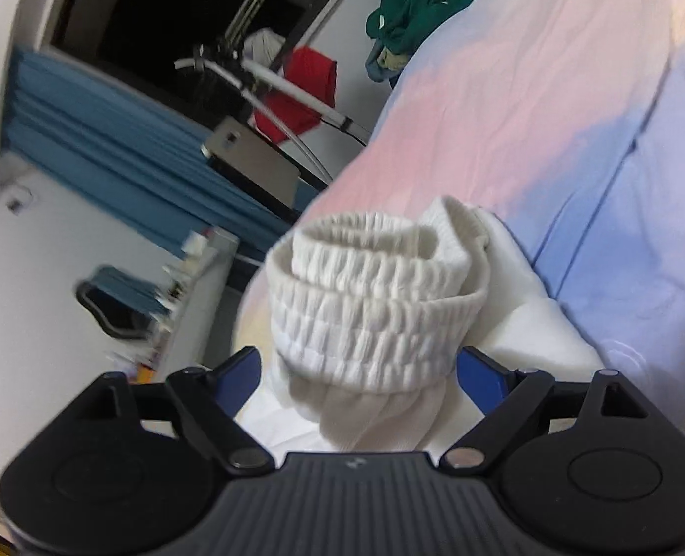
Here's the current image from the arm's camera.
Report the depth difference of the spot at (84, 245) with respect to the bed cover at (600, 106). Give it in millimetres.
=> 1665 millimetres
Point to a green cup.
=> not found
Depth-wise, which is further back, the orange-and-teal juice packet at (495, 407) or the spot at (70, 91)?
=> not in this picture
